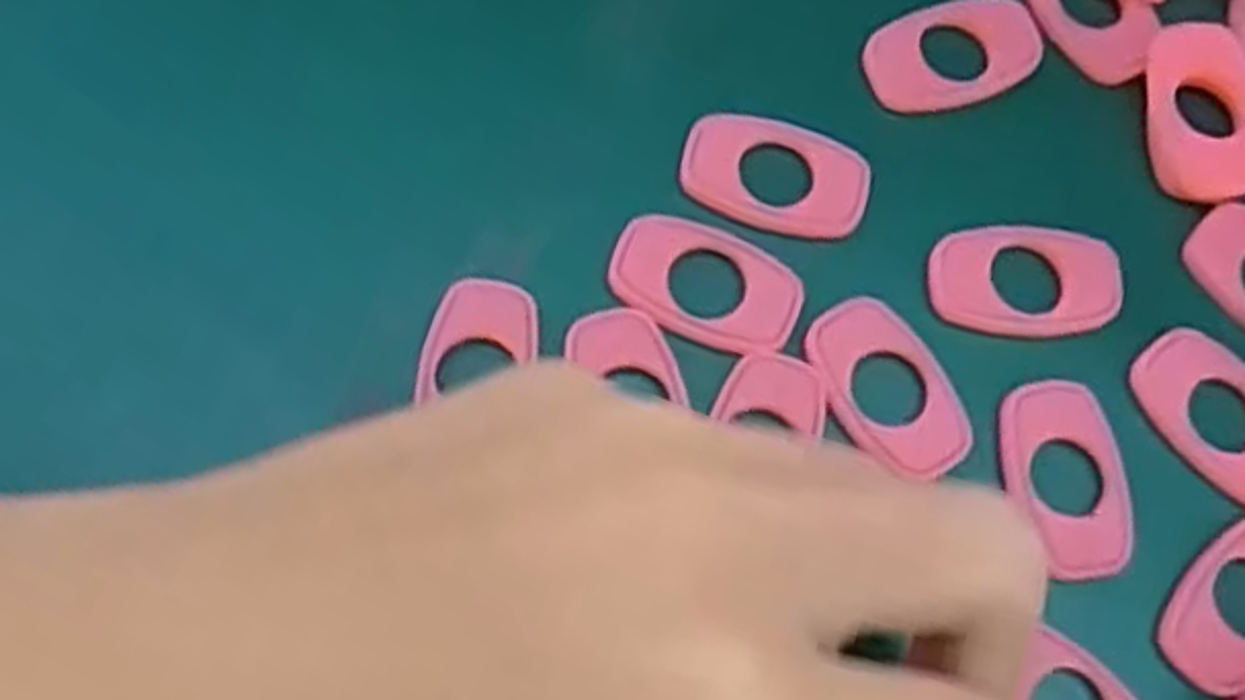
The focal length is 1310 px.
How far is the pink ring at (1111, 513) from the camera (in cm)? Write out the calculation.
Edge pixels: (1040, 380), (1089, 580)
Physical size ≈ 3.4 cm
Apparent size = √((1089 - 1040)² + (580 - 380)²) = 206 px
Distance = focal length × physical size / apparent size = 1310 × 3.4 / 206 = 21.6 cm
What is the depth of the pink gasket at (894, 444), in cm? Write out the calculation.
Edge pixels: (831, 308), (946, 473)
Physical size ≈ 3.3 cm
Apparent size = √((946 - 831)² + (473 - 308)²) = 201 px
Distance = focal length × physical size / apparent size = 1310 × 3.3 / 201 = 21.5 cm
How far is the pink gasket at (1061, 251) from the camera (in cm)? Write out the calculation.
Edge pixels: (927, 282), (1122, 282)
Physical size ≈ 3.3 cm
Apparent size = 1122 - 927 = 195 px
Distance = focal length × physical size / apparent size = 1310 × 3.3 / 195 = 22.2 cm
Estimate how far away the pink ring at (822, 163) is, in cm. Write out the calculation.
Edge pixels: (684, 145), (866, 206)
Physical size ≈ 3.3 cm
Apparent size = √((866 - 684)² + (206 - 145)²) = 192 px
Distance = focal length × physical size / apparent size = 1310 × 3.3 / 192 = 22.5 cm
